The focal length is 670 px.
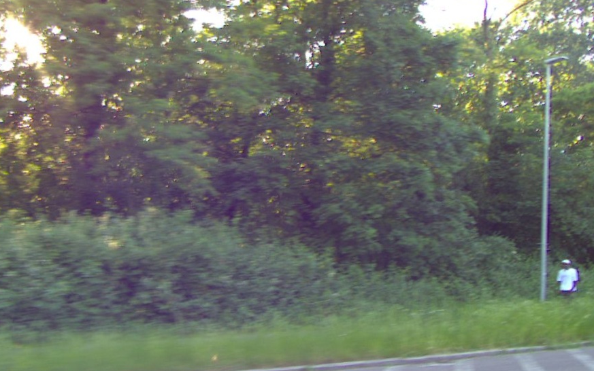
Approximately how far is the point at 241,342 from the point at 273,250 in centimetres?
867

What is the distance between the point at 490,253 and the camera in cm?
2699

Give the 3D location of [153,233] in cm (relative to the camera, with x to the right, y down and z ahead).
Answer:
(-341, 108, 1567)

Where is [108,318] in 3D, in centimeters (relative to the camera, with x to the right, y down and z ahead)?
(-388, 264, 1330)

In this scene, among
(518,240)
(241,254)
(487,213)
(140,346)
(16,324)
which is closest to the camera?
(140,346)

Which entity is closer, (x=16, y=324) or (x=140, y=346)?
(x=140, y=346)

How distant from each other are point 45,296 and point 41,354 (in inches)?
140

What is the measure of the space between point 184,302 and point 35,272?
131 inches

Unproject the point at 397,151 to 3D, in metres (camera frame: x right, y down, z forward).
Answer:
(3.08, -1.00, 22.79)

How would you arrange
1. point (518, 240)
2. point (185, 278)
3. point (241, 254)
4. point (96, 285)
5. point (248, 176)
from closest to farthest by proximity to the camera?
point (96, 285) < point (185, 278) < point (241, 254) < point (248, 176) < point (518, 240)

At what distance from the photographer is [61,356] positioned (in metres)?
8.75

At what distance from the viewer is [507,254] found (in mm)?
31097

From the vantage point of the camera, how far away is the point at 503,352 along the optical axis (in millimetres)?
13600

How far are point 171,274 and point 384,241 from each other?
1039cm

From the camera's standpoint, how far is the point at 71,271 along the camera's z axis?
13.9m

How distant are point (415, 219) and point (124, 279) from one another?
42.9 feet

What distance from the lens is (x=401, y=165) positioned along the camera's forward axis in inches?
884

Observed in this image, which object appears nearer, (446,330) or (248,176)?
(446,330)

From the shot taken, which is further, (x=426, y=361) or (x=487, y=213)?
(x=487, y=213)

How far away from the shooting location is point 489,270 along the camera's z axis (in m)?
26.4

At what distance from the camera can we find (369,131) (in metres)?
23.1

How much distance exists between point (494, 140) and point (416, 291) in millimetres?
14484

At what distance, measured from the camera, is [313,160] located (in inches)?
875
